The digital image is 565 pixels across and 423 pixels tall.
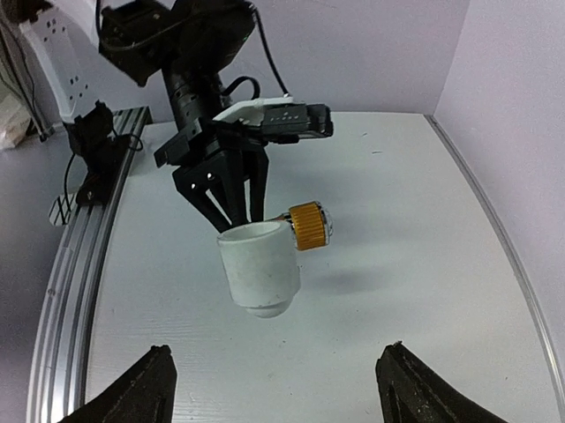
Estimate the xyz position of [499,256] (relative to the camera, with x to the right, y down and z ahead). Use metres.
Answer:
(0.402, 0.079, 0.443)

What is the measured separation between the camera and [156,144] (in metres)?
0.624

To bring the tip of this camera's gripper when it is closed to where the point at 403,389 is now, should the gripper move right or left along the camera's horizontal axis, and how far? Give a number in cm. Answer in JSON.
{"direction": "right", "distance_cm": 3.8}

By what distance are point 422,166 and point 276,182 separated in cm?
30.9

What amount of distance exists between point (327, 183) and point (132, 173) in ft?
1.264

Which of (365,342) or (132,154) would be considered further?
(132,154)

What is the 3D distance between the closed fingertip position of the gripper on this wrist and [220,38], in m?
0.239

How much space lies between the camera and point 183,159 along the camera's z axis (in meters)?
0.244

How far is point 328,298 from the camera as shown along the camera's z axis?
0.411 metres

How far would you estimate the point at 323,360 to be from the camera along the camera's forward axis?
14.01 inches

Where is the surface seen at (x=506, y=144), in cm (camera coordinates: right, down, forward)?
(45.8, -13.6, 47.6)

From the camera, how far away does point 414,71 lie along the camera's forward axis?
0.636 meters

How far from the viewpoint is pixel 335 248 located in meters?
0.461

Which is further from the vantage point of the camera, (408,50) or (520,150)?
(408,50)

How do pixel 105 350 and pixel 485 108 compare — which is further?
pixel 485 108

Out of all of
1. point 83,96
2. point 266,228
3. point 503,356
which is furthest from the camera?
point 83,96

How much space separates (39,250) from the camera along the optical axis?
0.441 meters

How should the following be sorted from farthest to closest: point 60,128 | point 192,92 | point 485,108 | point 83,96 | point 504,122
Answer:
point 60,128 → point 485,108 → point 504,122 → point 83,96 → point 192,92

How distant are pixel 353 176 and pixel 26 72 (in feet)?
2.672

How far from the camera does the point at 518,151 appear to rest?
1.456ft

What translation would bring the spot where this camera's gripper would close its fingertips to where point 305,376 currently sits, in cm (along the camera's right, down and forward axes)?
(3.5, 15.6, 25.0)

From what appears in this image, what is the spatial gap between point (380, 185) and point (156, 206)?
412 mm

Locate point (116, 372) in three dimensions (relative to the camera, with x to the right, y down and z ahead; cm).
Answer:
(-21.8, 21.9, 33.6)

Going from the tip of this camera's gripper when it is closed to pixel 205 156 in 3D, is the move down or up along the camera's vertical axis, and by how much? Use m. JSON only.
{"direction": "up", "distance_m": 0.097}

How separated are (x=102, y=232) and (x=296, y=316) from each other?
353 millimetres

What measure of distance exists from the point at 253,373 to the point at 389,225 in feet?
1.045

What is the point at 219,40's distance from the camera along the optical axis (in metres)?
0.224
